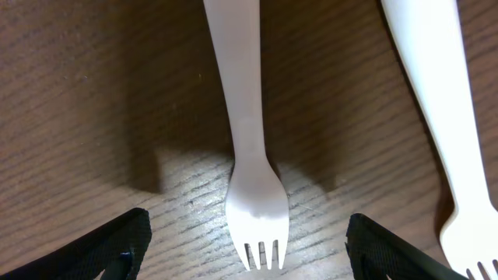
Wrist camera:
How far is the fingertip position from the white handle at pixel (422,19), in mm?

roughly 100 mm

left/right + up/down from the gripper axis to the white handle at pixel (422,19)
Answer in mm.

63 mm right; 73 mm up

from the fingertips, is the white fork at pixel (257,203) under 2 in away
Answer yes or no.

yes

